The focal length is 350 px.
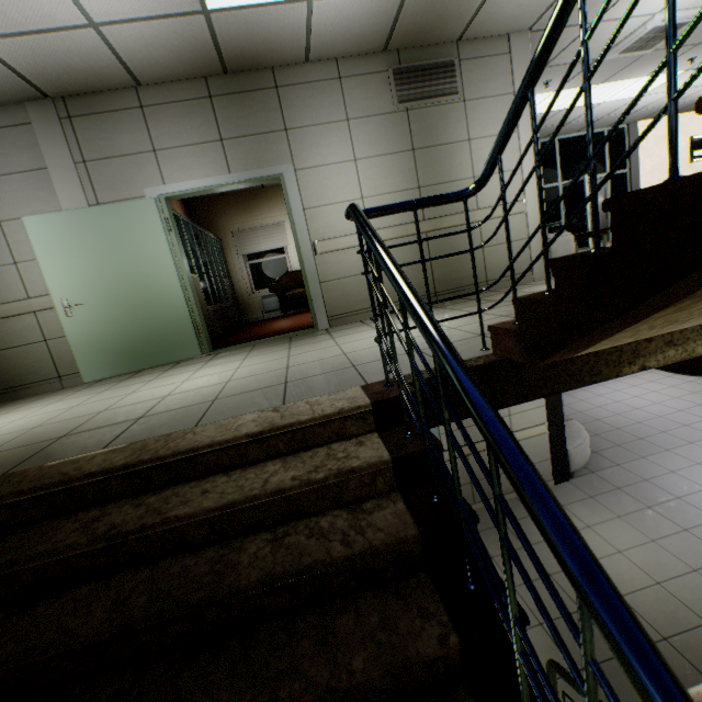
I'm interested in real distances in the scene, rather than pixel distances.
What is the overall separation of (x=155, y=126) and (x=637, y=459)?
29.6 ft

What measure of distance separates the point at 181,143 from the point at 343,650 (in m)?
5.19

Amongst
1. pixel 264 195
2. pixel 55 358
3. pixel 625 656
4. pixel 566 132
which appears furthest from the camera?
pixel 566 132

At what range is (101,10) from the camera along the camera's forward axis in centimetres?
305

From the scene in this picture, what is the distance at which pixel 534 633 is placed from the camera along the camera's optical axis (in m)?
3.83

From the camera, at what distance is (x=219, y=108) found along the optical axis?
4328 millimetres

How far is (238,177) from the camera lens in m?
4.47

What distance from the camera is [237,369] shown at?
3383 mm

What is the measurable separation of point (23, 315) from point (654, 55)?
35.3 ft

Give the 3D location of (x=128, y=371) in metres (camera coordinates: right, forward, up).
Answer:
(-2.86, 4.52, -0.26)

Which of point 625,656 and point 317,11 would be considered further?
point 317,11

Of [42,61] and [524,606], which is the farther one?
[524,606]

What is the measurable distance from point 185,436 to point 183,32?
159 inches

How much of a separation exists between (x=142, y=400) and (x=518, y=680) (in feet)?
9.64

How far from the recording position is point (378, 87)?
456cm

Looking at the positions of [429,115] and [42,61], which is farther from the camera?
[429,115]

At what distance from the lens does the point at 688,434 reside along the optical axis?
21.6ft

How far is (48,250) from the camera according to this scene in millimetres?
4121

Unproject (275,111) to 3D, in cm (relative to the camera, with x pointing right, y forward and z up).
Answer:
(-95, 443, 302)

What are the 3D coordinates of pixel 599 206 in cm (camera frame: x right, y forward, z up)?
(995, 1406, 578)

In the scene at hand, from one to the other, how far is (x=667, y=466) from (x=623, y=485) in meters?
0.95

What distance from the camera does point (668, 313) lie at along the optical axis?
140 cm

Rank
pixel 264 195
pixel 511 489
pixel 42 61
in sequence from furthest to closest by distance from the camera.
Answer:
pixel 264 195 > pixel 511 489 > pixel 42 61
